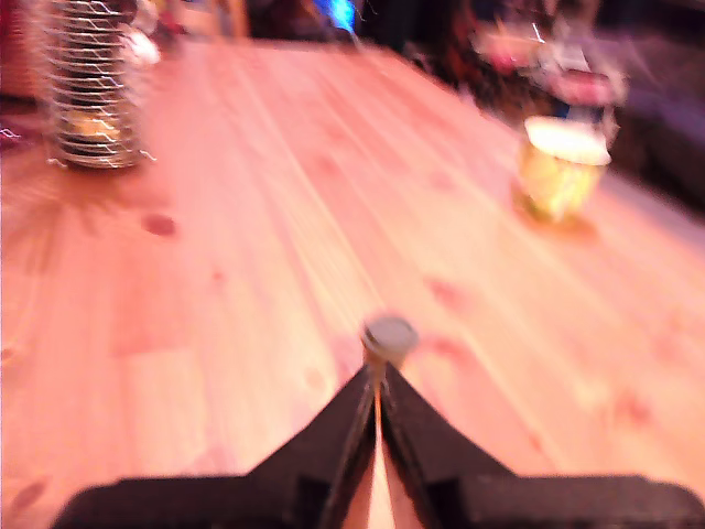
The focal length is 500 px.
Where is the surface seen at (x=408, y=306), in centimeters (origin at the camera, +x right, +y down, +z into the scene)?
(4.0, 2.9, 38.0)

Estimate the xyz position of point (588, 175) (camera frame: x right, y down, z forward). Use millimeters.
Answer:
(241, -96, 517)

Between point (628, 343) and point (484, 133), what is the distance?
0.424 m

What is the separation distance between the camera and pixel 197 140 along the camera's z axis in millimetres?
566

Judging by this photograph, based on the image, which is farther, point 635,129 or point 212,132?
point 635,129

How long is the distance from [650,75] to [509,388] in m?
3.501

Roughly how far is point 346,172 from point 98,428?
37.2 centimetres

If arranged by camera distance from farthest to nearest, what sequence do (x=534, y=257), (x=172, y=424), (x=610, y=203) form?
(x=610, y=203) → (x=534, y=257) → (x=172, y=424)

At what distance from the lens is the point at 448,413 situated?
0.303 m

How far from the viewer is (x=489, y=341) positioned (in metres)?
0.361

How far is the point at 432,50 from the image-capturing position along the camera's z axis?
3.915 m

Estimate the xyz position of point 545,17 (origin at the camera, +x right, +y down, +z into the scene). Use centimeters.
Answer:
(131.9, -175.0, 347.5)

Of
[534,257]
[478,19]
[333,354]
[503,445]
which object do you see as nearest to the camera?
[503,445]

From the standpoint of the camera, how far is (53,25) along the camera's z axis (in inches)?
16.70

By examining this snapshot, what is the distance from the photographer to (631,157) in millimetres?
2736

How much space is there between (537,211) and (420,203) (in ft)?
0.434

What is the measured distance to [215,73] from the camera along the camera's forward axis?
0.769m

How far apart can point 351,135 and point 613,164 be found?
8.673ft

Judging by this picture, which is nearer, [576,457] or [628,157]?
[576,457]

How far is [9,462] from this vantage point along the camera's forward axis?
240 millimetres

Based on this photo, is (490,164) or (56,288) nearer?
(56,288)

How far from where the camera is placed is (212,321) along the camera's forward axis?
0.337 m

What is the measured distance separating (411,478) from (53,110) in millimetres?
512
